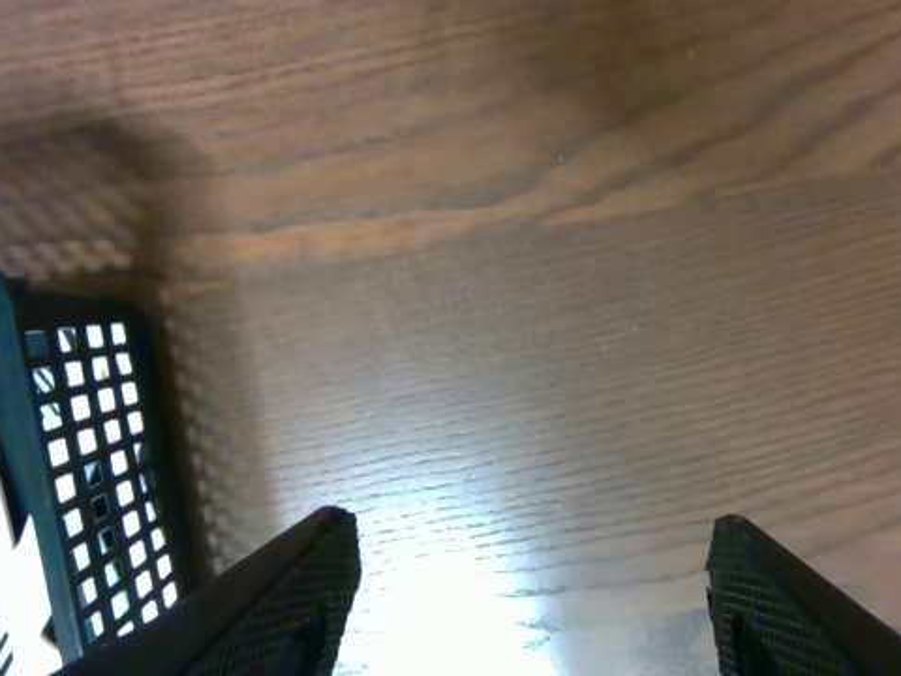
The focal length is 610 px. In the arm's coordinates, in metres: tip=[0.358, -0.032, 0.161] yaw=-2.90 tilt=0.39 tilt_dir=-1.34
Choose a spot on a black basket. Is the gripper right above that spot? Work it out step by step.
Black basket: at (44, 357)
Spot straight below the gripper: (529, 398)
Error right in the image ~ -0.158 m
Error up in the image ~ 0.022 m
Image right, in the arm's axes = (cos(yaw), sin(yaw)) = (cos(-2.90), sin(-2.90)) = (-0.971, -0.239)
Image up, in the arm's axes = (-sin(yaw), cos(yaw)) = (0.239, -0.971)
Move = error right * image right + error up * image up = -0.158 * (-0.971, -0.239) + 0.022 * (0.239, -0.971) = (0.159, 0.016) m
New position = tip + move = (0.358, -0.032) + (0.159, 0.016) = (0.517, -0.016) m
Length of the move = sqrt(0.159**2 + 0.016**2) = 0.160 m
Lined up (within 0.02 m)? 0.160 >= 0.02, so no
